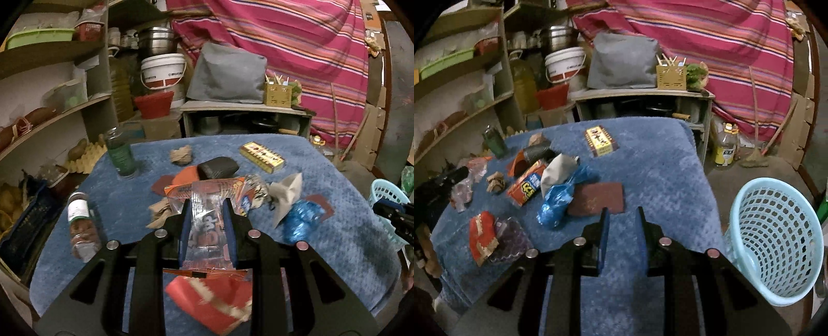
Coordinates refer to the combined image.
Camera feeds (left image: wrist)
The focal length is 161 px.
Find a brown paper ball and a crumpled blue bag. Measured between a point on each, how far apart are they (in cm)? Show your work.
Brown paper ball: pixel (181, 155), depth ≈ 38.6 cm
Crumpled blue bag: pixel (300, 219), depth ≈ 18.9 cm
Gap in the image plane ≈ 21.9 cm
Depth gap = 38.6 − 18.9 = 19.7 cm
Total distance = √(gap in the image plane² + depth gap²) = √(21.9² + 19.7²) = 29.5 cm
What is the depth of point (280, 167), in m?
0.364
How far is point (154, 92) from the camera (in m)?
0.898
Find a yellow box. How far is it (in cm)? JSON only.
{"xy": [261, 156], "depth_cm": 38.5}
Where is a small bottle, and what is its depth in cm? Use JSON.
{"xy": [82, 227], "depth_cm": 18.3}
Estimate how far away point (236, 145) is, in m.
0.465
